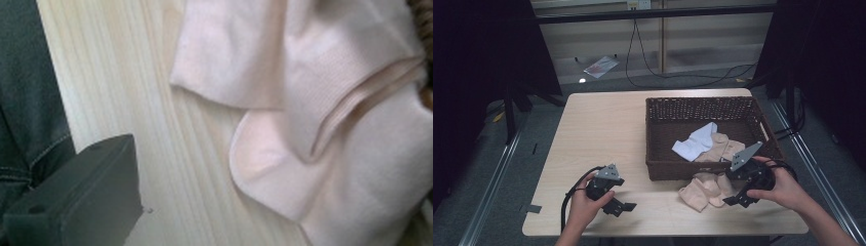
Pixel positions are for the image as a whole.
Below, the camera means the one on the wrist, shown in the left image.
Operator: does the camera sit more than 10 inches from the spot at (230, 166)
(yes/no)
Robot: No.
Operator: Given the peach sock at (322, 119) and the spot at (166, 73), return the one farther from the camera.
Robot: The spot at (166, 73) is further away.
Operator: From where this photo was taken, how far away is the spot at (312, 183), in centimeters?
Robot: Roughly 15.5 centimeters.
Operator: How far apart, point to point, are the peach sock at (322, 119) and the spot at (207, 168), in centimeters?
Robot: Straight line: 6.5 centimeters.
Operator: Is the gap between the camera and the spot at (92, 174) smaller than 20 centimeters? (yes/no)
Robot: Yes.
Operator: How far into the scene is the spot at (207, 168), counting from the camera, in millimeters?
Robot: It's about 176 millimeters away.
